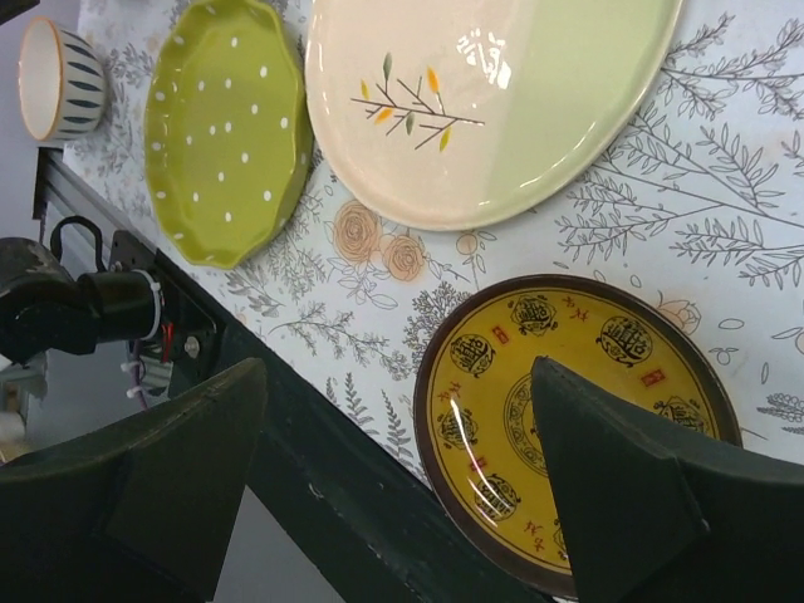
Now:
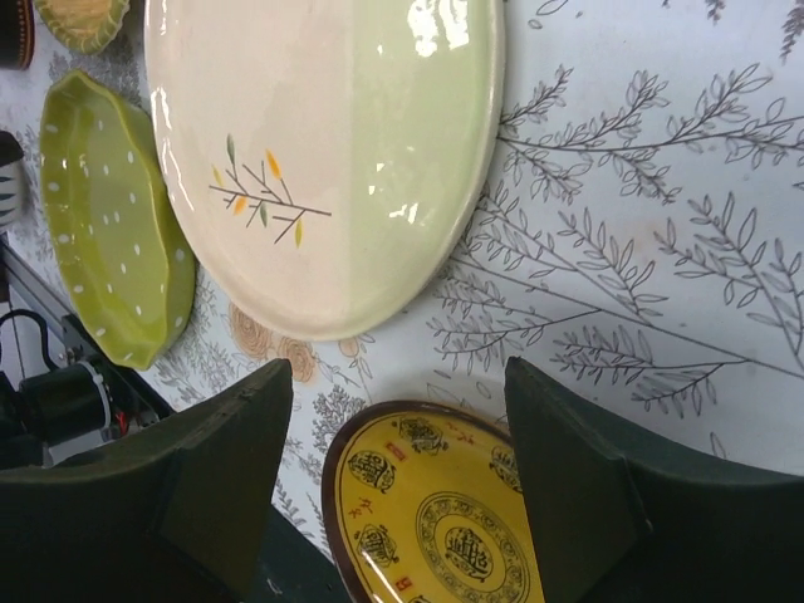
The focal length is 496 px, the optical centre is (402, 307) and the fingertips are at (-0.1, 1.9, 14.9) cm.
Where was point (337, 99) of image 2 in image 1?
[515, 28]
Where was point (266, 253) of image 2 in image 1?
[403, 158]
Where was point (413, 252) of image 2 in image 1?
[561, 159]
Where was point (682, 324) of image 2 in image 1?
[794, 213]
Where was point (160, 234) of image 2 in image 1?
[293, 138]
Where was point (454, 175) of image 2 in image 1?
[619, 91]
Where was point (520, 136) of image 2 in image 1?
[677, 66]
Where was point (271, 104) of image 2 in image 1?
[444, 29]
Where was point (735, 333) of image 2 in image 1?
out of view
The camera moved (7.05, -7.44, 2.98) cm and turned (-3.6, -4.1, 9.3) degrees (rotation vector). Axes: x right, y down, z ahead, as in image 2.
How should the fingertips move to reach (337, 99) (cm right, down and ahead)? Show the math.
Match in image 1: (515, 28)
Lens distortion: small
Corrected for the turn = (515, 28) rotated by (3.6, 4.1, -9.3) degrees = (506, -38)
Shift in x = 506 - 337 = 169 px
Pixels from centre = 506 - 402 = 104 px
Depth = (focal length × move right - pixels from centre × move ahead) / shift = (496 × 7.05 - 104 × 2.98) / 169 = (3496.8 - 309.92) / 169 = 3186.88 / 169 = 18.9 cm
Right of the camera = (x - centre x) × depth / focal length = (337 - 402) × 18.9 / 496 = -2.5 cm
Down from the camera = (y - centre y) × depth / focal length = (99 - 307) × 18.9 / 496 = -7.9 cm
Offset = (right, down, depth) - fingertips = (-2.5, -7.9, 18.9) - (-0.1, 1.9, 14.9) = (-2.4, -9.8, 4.0) cm
Between the fingers? no
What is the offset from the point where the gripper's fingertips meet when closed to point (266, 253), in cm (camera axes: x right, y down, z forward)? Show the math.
Match in image 1: (403, 158)
Lens distortion: small
Corrected for the turn = (403, 158) rotated by (3.6, 4.1, -9.3) degrees = (412, 122)
Shift in x = 412 - 266 = 146 px
Pixels from centre = 412 - 402 = 10 px
Depth = (focal length × move right - pixels from centre × move ahead) / shift = (496 × 7.05 - 10 × 2.98) / 146 = (3496.8 - 29.8) / 146 = 3467 / 146 = 23.7 cm
Right of the camera = (x - centre x) × depth / focal length = (266 - 402) × 23.7 / 496 = -6.5 cm
Down from the camera = (y - centre y) × depth / focal length = (253 - 307) × 23.7 / 496 = -2.6 cm
Offset = (right, down, depth) - fingertips = (-6.5, -2.6, 23.7) - (-0.1, 1.9, 14.9) = (-6.4, -4.5, 8.8) cm
Between the fingers? no
